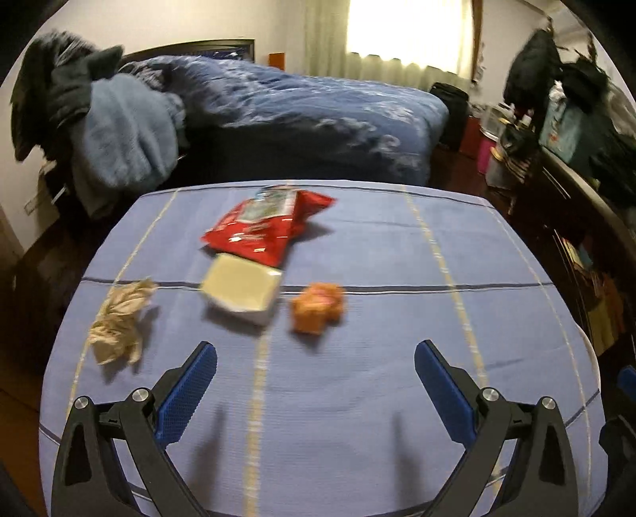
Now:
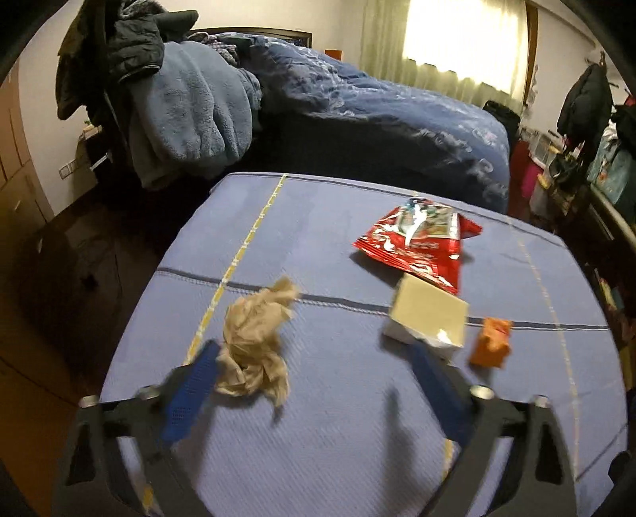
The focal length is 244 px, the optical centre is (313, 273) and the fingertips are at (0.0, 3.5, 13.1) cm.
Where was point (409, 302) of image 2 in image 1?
[220, 277]
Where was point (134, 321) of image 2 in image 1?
[63, 324]
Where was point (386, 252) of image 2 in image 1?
[227, 239]
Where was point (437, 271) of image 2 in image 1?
[265, 248]
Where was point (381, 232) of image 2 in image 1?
[227, 222]
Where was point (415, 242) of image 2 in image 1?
[254, 225]
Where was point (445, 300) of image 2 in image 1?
[254, 272]
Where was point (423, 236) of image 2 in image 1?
[261, 219]
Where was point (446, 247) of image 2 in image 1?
[277, 225]
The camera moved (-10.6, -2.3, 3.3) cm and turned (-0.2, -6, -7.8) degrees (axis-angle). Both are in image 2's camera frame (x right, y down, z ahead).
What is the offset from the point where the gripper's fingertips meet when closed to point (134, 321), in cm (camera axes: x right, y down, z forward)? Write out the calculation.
Same point in image 1: (63, 324)
Lens distortion: too large to triangulate
Estimated depth ≈ 13.8 cm
Right of the camera ≈ -12.8 cm
Down from the camera ≈ 3.5 cm
From the fingertips = (right, down, depth) - fingertips = (-12.8, 3.5, 13.8) - (0.0, 3.5, 13.1) = (-12.8, 0.0, 0.7) cm
Is that point where the fingertips would close? no
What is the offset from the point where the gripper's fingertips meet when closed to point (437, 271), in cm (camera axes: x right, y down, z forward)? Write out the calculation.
Same point in image 1: (265, 248)
Lens distortion: too large to triangulate
Estimated depth ≈ 16.2 cm
Right of the camera ≈ 9.1 cm
Down from the camera ≈ -0.1 cm
From the fingertips = (right, down, depth) - fingertips = (9.1, -0.1, 16.2) - (0.0, 3.5, 13.1) = (9.1, -3.6, 3.1) cm
Is that point where the fingertips would close? no
